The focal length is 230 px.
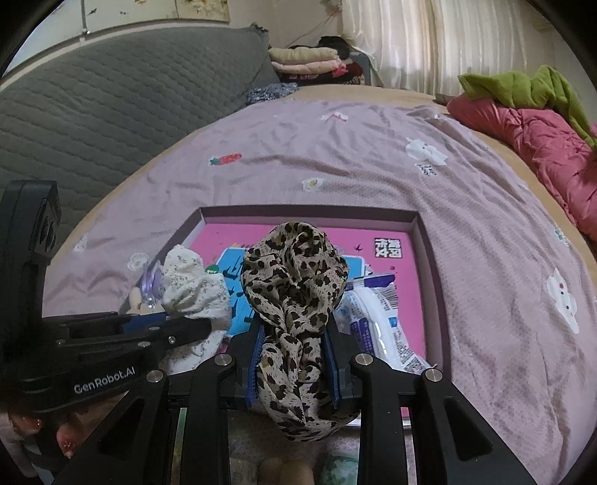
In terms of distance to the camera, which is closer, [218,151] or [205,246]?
[205,246]

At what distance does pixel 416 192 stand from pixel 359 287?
0.20 m

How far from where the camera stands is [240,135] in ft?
1.82

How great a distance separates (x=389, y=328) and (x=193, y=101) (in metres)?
1.03

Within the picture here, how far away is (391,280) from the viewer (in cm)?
19.1

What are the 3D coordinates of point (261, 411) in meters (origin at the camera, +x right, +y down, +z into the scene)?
(-0.024, 0.113, 0.139)

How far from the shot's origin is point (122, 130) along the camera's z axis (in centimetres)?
48.7

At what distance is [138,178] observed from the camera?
493mm

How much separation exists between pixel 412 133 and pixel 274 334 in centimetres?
57.6

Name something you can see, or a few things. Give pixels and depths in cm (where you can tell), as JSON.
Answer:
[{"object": "leopard-print scrunchie", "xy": [294, 276], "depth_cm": 11.3}, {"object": "grey headboard", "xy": [112, 104]}]

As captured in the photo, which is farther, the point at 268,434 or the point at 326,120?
the point at 326,120

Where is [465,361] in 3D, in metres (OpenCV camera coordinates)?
(0.145, 0.090, 0.141)

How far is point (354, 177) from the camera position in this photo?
0.34 metres

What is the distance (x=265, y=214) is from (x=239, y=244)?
2.07 inches

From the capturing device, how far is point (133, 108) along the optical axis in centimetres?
49.7

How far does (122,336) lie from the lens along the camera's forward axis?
91mm

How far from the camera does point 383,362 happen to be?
72 millimetres

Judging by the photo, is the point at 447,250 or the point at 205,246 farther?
the point at 205,246
